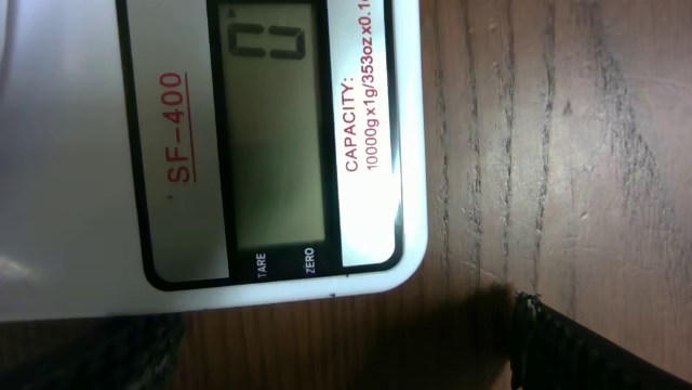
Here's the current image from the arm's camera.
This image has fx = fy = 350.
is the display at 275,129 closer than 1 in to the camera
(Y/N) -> N
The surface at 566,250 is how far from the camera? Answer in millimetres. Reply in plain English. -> Seen from the camera, the surface at 566,250 lies at a depth of 97 mm.
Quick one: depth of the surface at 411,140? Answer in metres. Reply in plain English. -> From where the picture was taken, the surface at 411,140 is about 0.080 m away.
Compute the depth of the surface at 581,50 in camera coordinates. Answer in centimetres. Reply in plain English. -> Seen from the camera, the surface at 581,50 lies at a depth of 9.2 cm.
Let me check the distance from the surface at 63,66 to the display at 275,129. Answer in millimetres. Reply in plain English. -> Measured in 3D, the distance from the surface at 63,66 to the display at 275,129 is 44 mm.
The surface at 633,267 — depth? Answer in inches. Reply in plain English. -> From the lens, the surface at 633,267 is about 3.8 in away.
